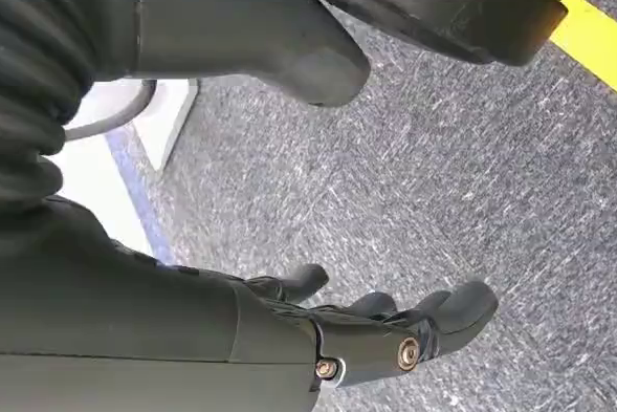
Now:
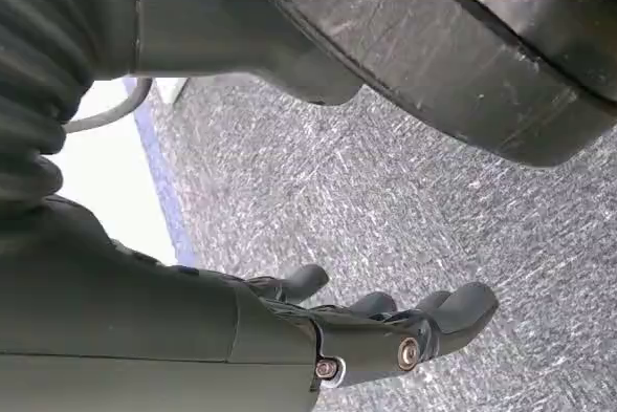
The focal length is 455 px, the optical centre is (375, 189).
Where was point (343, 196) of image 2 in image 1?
[341, 230]
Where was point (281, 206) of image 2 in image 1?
[281, 250]
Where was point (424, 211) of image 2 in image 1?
[423, 231]
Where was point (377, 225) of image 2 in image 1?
[379, 253]
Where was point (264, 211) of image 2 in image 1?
[265, 259]
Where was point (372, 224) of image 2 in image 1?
[374, 253]
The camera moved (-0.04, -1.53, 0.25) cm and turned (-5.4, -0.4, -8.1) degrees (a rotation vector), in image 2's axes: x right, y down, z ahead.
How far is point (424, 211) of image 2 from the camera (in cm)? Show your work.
In image 1: (423, 231)
Lens distortion: small
Corrected for the turn = (423, 231) rotated by (5.4, 0.4, 8.1) degrees = (423, 195)
Parallax in y = 195 - 211 = -16 px
Pixels from centre = 195 - 189 = 6 px
Depth = (focal length * move down - pixels from centre * move ahead) / parallax = (455 * (-1.53) - 6 * 0.25) / (-16) = (-696.15 - 1.5) / (-16) = -697.65 / (-16) = 43.6 cm
